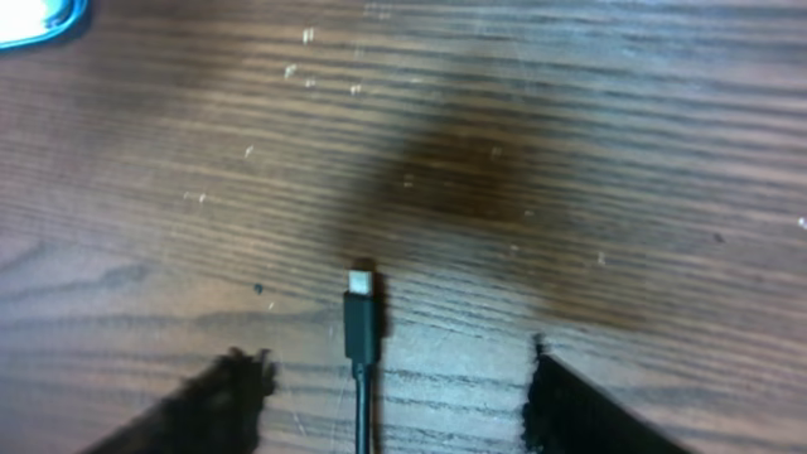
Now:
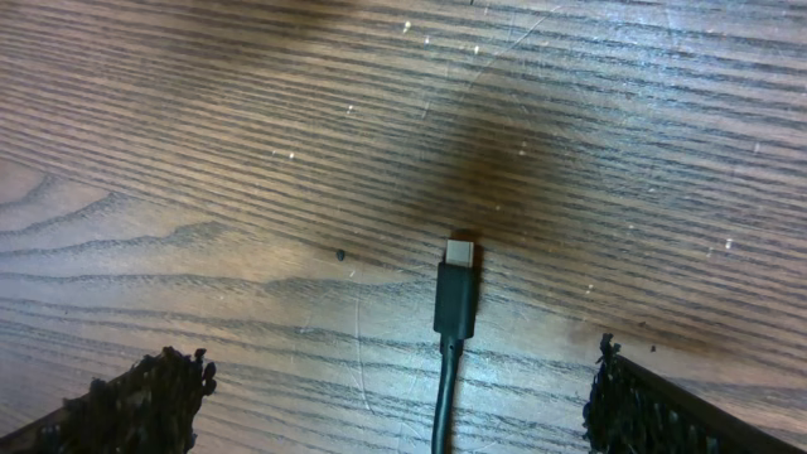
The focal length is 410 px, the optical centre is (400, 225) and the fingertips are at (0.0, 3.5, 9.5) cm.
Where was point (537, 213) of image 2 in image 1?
[430, 241]
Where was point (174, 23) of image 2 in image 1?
[76, 79]
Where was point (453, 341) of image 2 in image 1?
[362, 365]
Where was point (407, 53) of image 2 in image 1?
[293, 96]
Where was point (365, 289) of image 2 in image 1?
[284, 319]
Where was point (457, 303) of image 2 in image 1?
[361, 330]
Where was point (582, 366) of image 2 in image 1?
[487, 379]
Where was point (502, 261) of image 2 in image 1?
[403, 286]
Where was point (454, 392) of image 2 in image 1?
[372, 412]
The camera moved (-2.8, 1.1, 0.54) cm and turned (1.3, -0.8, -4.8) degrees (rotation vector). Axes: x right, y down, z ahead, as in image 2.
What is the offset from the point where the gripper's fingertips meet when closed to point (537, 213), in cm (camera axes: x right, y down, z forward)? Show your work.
In image 1: (430, 241)
Lens distortion: small
Without the rotation = (430, 241) rotated by (-1.3, 0.8, 4.8) degrees = (434, 253)
Disparity in x = 434 − 537 = -103 px
Pixels from centre = 434 − 400 = 34 px
Depth = (focal length × move right − pixels from centre × move ahead) / disparity = (410 × (-2.8) − 34 × 0.54) / (-103) = (-1148 − 18.36) / (-103) = -1166.36 / (-103) = 11.3 cm
Right of the camera = (x − centre x) × depth / focal length = (537 − 400) × 11.3 / 410 = 3.8 cm
Down from the camera = (y − centre y) × depth / focal length = (213 − 225) × 11.3 / 410 = -0.3 cm
Offset = (right, down, depth) − fingertips = (3.8, -0.3, 11.3) − (0.0, 3.5, 9.5) = (3.8, -3.8, 1.8) cm
Would the fingertips close on that exact spot? no
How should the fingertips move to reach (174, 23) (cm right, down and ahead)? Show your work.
In image 1: (76, 79)
Lens distortion: small
Without the rotation = (76, 79) rotated by (-1.3, 0.8, 4.8) degrees = (101, 65)
Disparity in x = 101 − 174 = -73 px
Pixels from centre = 101 − 400 = -299 px
Depth = (focal length × move right − pixels from centre × move ahead) / disparity = (410 × (-2.8) − (-299) × 0.54) / (-73) = (-1148 − (-161.46)) / (-73) = -986.54 / (-73) = 13.5 cm
Right of the camera = (x − centre x) × depth / focal length = (174 − 400) × 13.5 / 410 = -7.4 cm
Down from the camera = (y − centre y) × depth / focal length = (23 − 225) × 13.5 / 410 = -6.7 cm
Offset = (right, down, depth) − fingertips = (-7.4, -6.7, 13.5) − (0.0, 3.5, 9.5) = (-7.4, -10.2, 4.0) cm
Would the fingertips close on that exact spot? no
